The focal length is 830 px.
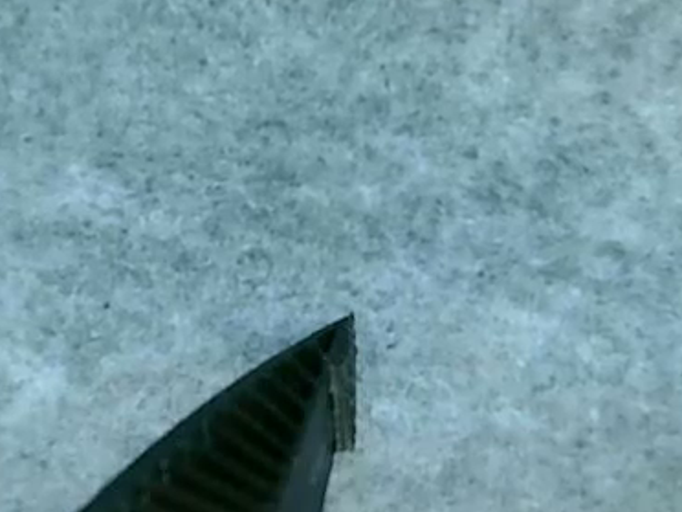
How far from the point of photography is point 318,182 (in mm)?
114

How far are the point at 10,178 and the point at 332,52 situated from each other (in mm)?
48

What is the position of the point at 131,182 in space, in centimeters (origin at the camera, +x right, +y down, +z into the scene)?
(-2.9, -1.0, 11.6)

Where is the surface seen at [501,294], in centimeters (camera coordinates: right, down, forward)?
(2.3, 0.5, 11.6)

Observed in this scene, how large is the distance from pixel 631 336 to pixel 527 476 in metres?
0.03

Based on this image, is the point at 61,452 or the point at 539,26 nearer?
the point at 539,26

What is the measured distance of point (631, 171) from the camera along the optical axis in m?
0.11

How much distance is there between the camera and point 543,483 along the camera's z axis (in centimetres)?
12.4

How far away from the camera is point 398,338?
0.392 feet

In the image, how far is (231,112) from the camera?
0.11 meters

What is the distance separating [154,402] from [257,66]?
2.01 inches

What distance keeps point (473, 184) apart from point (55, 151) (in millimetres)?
57

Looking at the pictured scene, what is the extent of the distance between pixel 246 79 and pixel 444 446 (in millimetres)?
60

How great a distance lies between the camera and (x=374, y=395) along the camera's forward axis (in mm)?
122

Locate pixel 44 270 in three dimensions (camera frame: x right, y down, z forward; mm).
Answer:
(-42, 2, 120)

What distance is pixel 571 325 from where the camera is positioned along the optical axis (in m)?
0.12

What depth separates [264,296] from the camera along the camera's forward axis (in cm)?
11.9

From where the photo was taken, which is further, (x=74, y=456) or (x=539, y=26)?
(x=74, y=456)

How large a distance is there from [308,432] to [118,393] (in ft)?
0.12

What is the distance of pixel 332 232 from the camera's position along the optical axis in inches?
4.56
